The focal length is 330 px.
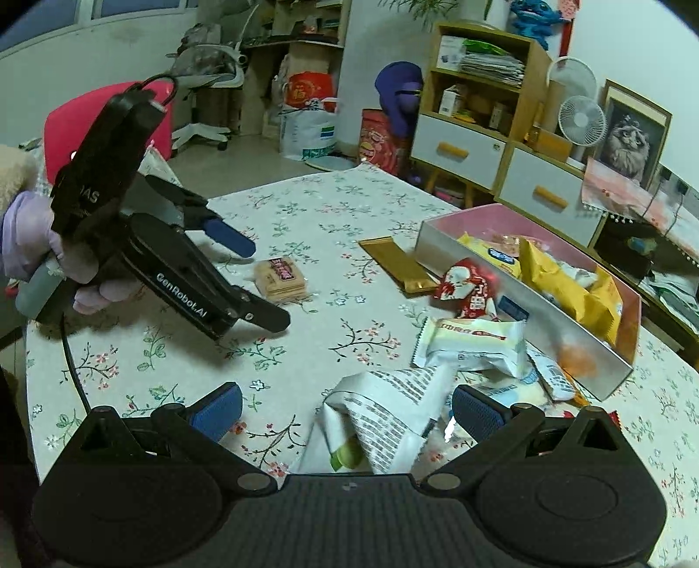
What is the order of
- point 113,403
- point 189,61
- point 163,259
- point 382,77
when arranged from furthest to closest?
point 189,61, point 382,77, point 113,403, point 163,259

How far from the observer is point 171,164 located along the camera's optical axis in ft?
4.88

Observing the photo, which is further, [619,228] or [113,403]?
[619,228]

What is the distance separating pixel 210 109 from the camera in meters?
1.77

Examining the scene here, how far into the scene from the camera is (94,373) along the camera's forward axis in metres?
0.18

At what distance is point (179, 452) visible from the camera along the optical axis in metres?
0.06

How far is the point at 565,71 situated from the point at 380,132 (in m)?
0.84

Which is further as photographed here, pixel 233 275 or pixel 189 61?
pixel 189 61

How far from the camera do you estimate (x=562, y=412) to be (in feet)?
0.67

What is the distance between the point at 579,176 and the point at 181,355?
1.08 meters

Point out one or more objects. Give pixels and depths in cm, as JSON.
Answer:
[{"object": "crumpled white wrapper", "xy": [384, 408], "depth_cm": 13.8}]

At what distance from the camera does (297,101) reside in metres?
1.40

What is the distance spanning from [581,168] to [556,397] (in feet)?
3.40

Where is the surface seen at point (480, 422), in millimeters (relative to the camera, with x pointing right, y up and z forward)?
(45, -40, 103)

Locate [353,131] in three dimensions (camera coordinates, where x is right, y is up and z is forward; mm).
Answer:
(14, 996, 1631)

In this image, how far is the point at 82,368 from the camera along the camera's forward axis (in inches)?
6.98

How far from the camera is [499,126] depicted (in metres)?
0.98

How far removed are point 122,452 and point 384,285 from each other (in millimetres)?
267
